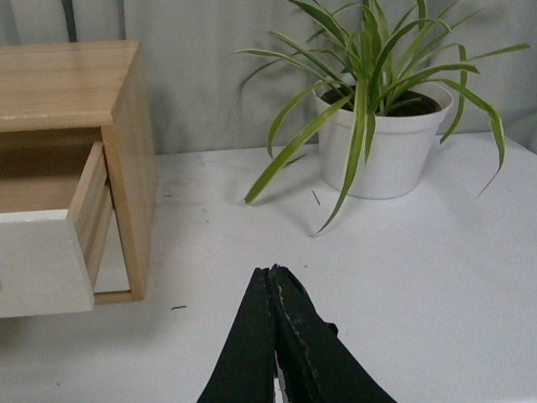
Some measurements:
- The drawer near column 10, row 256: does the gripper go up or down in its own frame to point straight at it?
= Down
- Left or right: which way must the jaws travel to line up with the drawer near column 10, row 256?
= left
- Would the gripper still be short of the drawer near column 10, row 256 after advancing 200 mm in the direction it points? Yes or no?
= No
